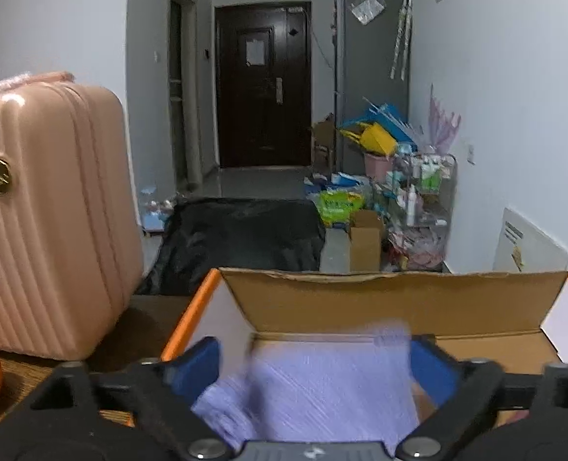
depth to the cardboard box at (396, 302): 29.2 centimetres
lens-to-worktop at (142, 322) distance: 34.8 centimetres
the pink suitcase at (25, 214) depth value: 21.2 centimetres
